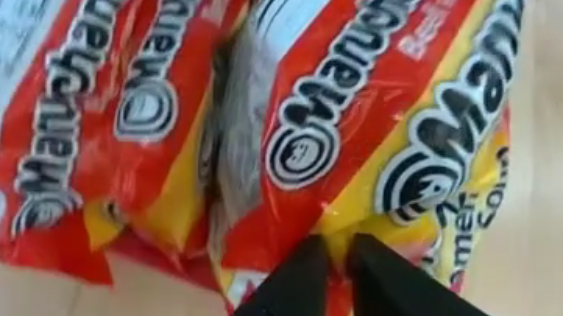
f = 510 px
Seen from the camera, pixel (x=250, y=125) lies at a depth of 11 centimetres.
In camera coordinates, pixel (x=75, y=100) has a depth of 10 centimetres.
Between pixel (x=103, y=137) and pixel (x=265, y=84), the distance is 4 centimetres.
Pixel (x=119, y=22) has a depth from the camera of 11 centimetres.
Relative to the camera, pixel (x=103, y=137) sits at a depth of 11 centimetres.
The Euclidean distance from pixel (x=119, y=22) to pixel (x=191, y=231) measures 5 centimetres.
